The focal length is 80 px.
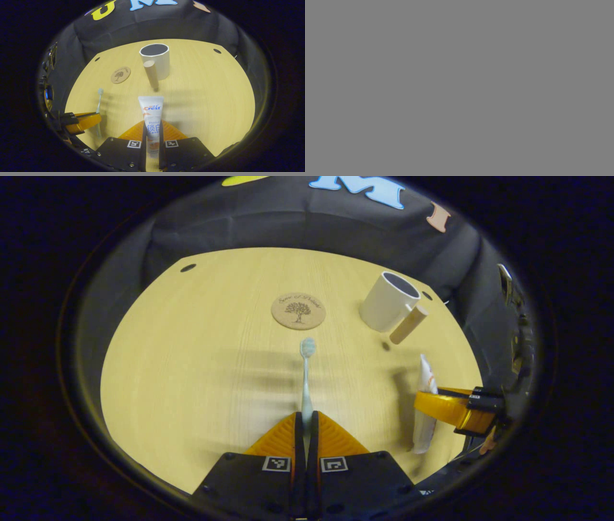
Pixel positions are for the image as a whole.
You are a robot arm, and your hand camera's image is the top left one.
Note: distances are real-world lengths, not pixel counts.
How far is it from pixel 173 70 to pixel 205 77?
12.0 cm

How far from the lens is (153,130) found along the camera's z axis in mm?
118

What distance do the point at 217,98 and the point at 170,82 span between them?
169mm

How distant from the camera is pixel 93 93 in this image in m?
0.279

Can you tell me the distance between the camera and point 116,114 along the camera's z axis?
0.693 feet

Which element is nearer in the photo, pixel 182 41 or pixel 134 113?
pixel 134 113

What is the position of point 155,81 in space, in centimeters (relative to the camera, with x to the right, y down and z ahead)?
(0.6, -1.7, 18.6)

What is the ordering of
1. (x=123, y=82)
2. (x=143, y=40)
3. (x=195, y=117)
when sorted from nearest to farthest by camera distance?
(x=195, y=117) < (x=123, y=82) < (x=143, y=40)

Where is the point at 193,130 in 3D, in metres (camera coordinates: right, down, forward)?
(0.104, 0.123, 0.150)

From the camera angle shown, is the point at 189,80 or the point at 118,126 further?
the point at 189,80

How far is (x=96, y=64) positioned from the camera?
0.417 metres

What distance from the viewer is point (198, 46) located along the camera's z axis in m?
0.343

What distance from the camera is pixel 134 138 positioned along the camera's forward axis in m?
0.075

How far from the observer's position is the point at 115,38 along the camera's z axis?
1.722 feet

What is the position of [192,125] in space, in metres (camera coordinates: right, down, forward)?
(0.101, 0.109, 0.159)

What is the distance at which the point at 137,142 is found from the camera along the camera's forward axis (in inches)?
2.50

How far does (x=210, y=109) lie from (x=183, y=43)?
1.429 ft

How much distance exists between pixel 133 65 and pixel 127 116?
0.780 ft

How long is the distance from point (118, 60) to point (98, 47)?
24.97 inches

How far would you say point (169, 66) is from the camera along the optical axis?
0.217m

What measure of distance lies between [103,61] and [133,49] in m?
0.227

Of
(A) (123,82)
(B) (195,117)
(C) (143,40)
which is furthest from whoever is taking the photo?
(C) (143,40)

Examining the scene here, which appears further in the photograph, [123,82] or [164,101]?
[123,82]
